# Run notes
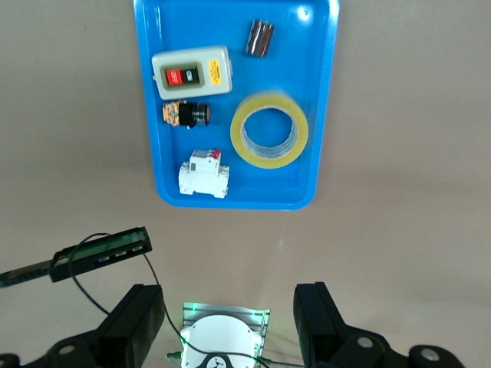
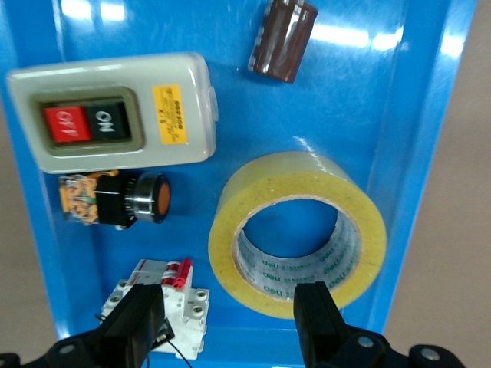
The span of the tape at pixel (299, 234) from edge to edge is 5 in.
